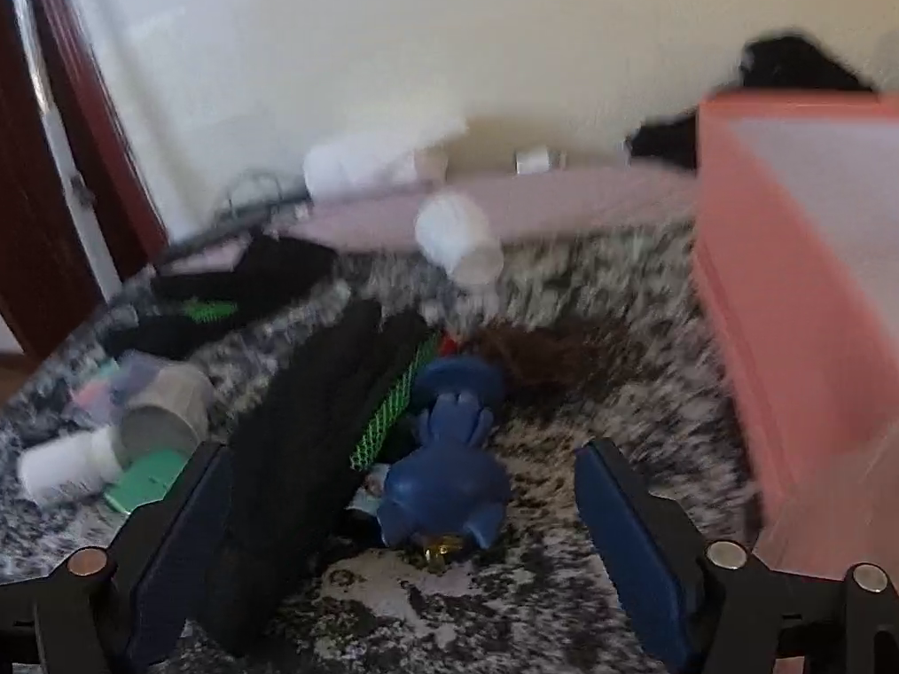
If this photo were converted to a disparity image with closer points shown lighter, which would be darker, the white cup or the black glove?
the white cup
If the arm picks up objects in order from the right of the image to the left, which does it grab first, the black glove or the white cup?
the white cup
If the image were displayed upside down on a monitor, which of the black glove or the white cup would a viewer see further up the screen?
the black glove
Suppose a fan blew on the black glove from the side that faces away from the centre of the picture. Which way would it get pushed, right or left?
right
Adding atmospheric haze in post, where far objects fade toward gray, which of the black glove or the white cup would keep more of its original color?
the black glove
